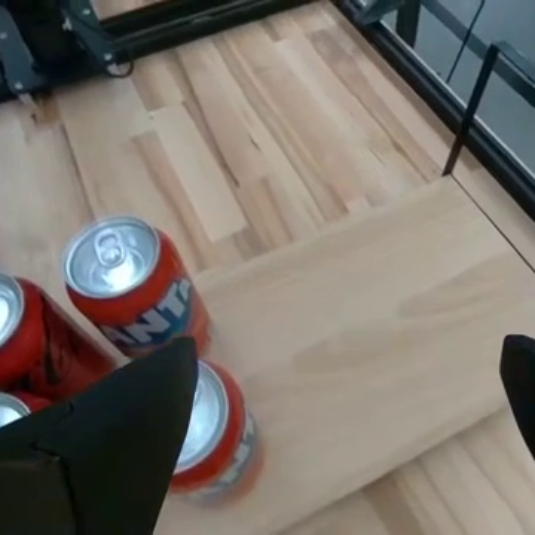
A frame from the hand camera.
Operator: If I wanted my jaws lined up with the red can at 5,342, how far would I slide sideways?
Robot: The left/right displacement of the red can at 5,342 relative to the tool tip is 165 mm to the left.
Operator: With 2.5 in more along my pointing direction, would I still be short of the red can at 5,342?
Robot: yes
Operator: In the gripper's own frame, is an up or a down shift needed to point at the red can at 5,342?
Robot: For pointing at the red can at 5,342, the required vertical shift in the gripper frame is down.
